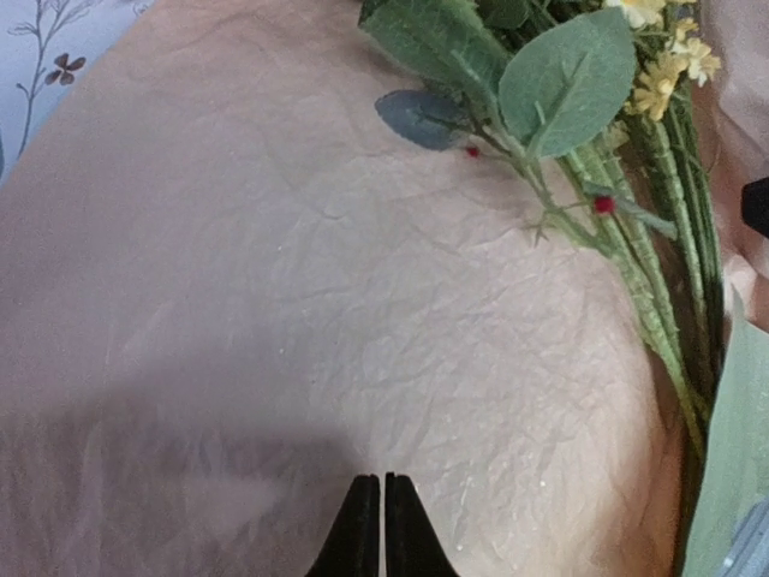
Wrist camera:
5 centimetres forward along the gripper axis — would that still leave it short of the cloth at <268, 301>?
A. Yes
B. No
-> B
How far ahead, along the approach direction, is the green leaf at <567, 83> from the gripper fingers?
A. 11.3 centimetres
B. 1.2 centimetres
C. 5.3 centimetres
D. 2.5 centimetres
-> D
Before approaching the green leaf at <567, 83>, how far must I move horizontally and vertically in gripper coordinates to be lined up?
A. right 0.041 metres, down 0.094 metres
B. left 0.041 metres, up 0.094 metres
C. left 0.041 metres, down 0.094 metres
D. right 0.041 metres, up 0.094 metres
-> D
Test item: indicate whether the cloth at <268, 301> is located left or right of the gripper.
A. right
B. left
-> B
